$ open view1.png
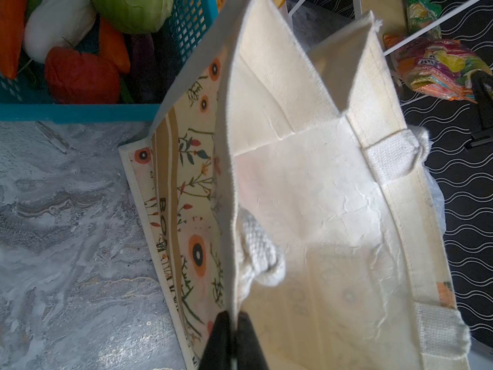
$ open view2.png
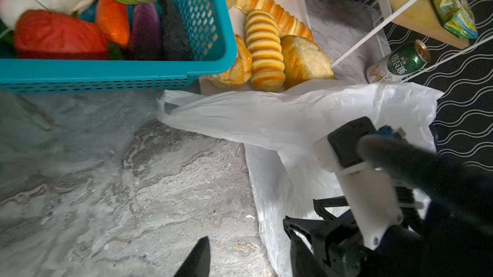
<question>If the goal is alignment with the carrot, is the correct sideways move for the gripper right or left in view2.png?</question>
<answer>left</answer>
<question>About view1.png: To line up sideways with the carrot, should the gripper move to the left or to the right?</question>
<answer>left</answer>
